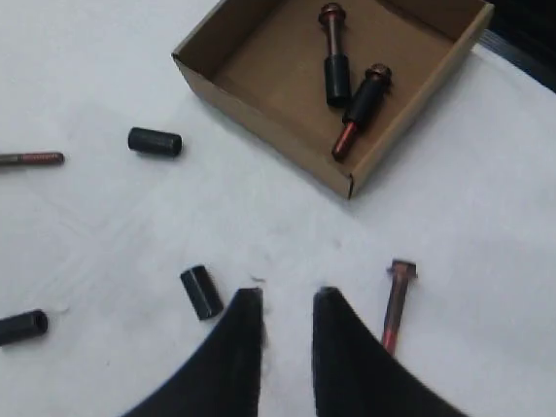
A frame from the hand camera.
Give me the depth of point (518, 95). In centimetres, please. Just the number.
32.1

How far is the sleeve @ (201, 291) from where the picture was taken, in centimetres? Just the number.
29.6

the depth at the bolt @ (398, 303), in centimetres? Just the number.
29.0

